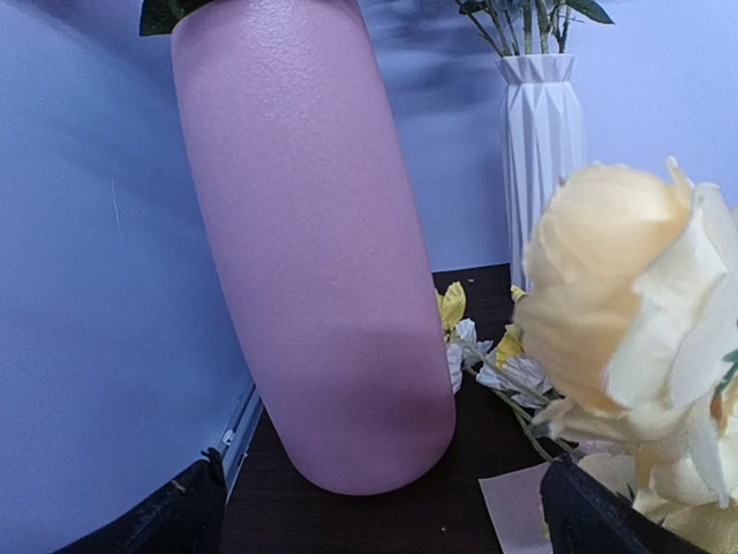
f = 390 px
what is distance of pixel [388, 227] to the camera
That's 161 millimetres.
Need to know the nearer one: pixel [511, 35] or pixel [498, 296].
Closer: pixel [511, 35]
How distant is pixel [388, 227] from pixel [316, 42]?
I get 81 millimetres.
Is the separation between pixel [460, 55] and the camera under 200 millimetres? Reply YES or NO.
NO.
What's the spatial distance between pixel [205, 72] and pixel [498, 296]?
Just about 356 millimetres.
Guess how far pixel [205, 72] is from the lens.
120 millimetres.
